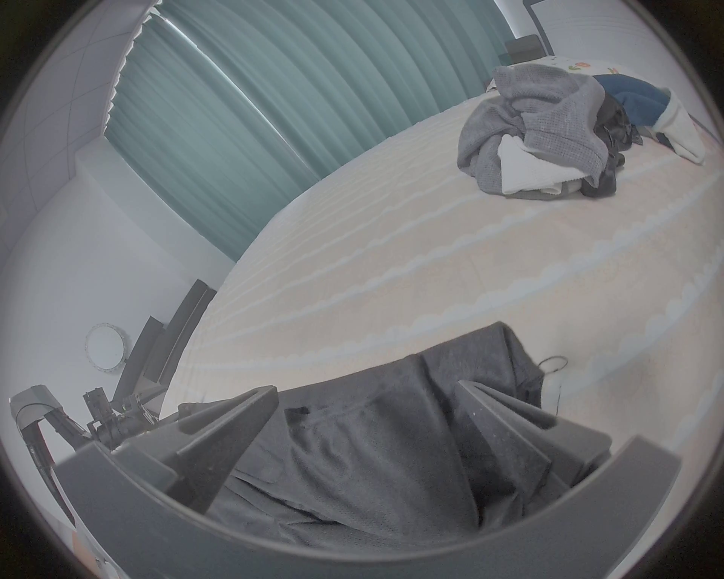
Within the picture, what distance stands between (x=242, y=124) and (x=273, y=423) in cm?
180.5

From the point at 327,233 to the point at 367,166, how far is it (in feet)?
1.281

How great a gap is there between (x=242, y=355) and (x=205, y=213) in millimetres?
2215

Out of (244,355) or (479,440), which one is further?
(244,355)

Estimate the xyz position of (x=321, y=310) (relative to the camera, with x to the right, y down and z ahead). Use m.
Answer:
(-0.055, 0.028, 0.262)

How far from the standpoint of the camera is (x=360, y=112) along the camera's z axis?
974 millimetres

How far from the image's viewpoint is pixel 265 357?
10.66 inches

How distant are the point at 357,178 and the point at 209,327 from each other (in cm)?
75.4

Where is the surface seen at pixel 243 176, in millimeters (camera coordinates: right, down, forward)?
(-1031, -985, 1388)

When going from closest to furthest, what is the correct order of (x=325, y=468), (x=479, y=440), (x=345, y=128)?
(x=479, y=440) < (x=325, y=468) < (x=345, y=128)

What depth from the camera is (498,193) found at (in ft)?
0.621

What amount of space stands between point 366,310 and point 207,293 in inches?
95.33

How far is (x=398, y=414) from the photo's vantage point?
11.9 centimetres

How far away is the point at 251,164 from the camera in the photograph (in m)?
1.302

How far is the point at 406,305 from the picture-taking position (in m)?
0.186

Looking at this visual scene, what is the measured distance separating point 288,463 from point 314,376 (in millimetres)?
92

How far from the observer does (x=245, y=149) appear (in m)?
1.196

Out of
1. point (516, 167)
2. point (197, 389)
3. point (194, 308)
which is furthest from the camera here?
point (194, 308)

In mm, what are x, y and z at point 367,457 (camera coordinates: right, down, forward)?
(4, 115, 109)

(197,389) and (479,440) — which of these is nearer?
(479,440)

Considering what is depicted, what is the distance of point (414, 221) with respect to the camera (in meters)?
0.260

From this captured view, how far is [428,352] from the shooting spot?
0.135 meters

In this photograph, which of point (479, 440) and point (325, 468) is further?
point (325, 468)
